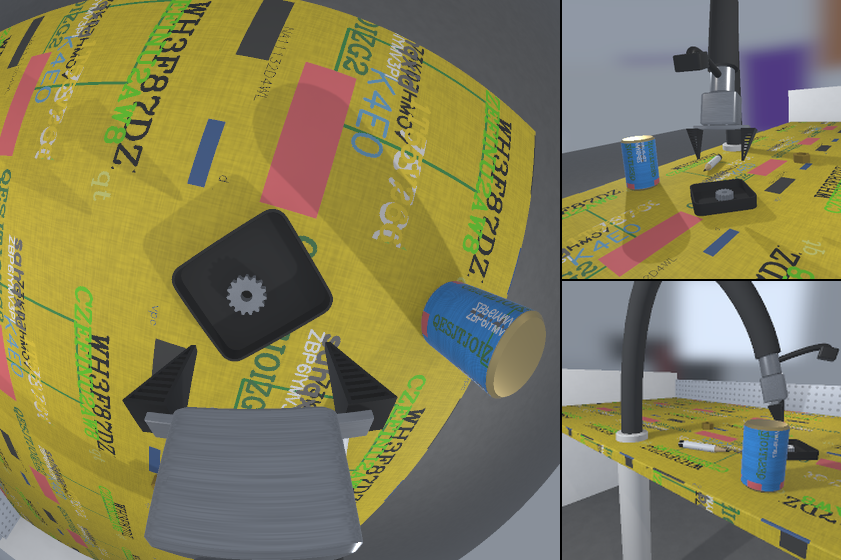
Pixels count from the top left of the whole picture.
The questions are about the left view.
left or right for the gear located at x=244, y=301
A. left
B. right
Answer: A
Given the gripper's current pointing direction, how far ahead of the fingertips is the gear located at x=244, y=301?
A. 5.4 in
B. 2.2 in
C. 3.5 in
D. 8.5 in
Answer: B
